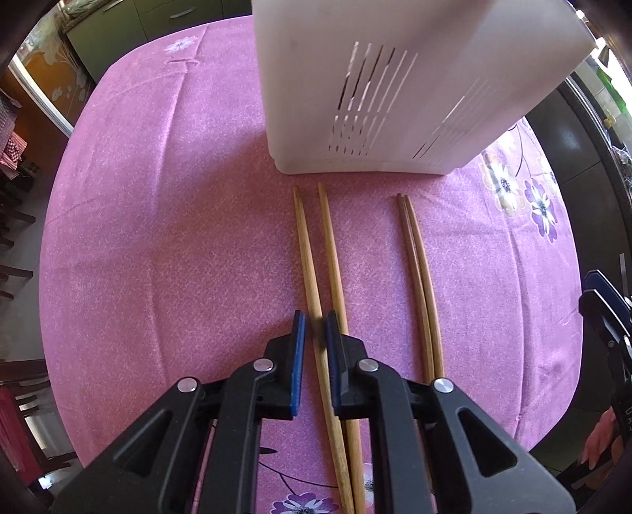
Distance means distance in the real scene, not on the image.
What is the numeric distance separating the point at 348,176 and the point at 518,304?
0.174m

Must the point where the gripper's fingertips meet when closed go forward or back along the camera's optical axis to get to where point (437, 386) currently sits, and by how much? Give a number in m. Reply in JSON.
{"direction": "back", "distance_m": 0.067}

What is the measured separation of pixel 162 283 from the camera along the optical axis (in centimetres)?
12.6

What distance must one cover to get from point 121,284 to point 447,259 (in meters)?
0.218

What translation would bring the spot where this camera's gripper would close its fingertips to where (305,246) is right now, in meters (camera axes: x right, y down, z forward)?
(-0.005, -0.042, 0.006)

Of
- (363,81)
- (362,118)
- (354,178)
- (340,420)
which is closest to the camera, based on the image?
(363,81)

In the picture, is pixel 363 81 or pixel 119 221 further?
pixel 119 221

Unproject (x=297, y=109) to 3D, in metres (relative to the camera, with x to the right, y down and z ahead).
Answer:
(-0.007, -0.062, 0.087)

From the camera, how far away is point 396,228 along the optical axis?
0.479ft

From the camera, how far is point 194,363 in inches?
4.69

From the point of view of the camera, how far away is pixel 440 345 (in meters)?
0.131

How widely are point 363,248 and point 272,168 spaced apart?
7.6 centimetres

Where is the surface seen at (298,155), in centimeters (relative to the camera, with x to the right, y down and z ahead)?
(-0.8, -5.6, 12.4)

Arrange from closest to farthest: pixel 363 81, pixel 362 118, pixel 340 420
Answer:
pixel 363 81 → pixel 362 118 → pixel 340 420

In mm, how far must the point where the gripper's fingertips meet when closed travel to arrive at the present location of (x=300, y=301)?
14

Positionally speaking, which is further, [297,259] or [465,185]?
[465,185]

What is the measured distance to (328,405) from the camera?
12.0 centimetres

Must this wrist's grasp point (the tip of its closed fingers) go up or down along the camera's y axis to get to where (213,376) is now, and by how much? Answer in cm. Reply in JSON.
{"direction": "down", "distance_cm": 3.2}

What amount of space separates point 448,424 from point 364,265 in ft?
0.334

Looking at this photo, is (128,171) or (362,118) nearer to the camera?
(362,118)

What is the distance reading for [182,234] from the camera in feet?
0.437

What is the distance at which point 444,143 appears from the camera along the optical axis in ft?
0.372

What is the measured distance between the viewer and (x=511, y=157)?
6.97 inches

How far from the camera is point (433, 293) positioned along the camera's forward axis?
0.138m

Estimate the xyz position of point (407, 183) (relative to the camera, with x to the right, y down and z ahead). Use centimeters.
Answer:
(6.5, -5.2, 15.4)

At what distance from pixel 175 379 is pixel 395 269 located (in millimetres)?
150

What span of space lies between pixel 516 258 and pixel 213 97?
0.287 metres
